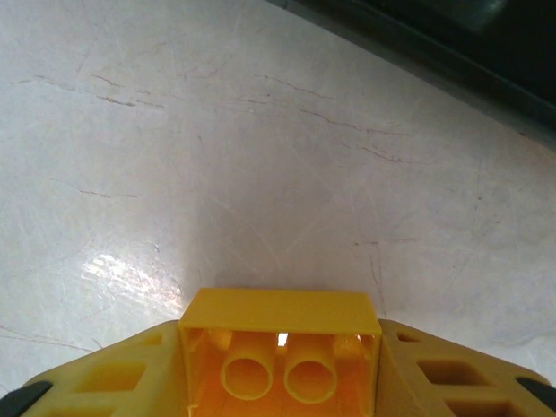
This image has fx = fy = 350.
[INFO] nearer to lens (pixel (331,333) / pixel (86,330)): Pixel (331,333).
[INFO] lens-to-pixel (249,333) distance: 8.7 cm.
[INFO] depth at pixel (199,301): 9.4 cm.
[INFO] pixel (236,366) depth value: 8.8 cm.
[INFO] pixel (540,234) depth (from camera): 9.7 cm.
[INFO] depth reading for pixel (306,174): 9.7 cm.
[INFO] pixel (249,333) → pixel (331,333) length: 2.0 cm.
